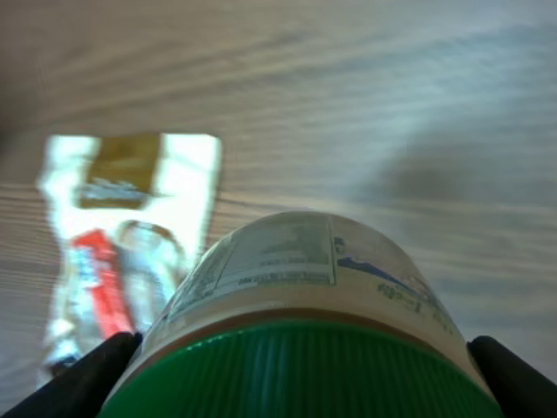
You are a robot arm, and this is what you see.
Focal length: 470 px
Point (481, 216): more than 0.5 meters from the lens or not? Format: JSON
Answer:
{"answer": false}
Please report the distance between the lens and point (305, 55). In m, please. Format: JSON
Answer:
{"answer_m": 0.340}
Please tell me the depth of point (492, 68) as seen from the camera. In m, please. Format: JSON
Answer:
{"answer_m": 0.301}
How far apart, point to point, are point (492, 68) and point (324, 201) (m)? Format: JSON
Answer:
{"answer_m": 0.148}
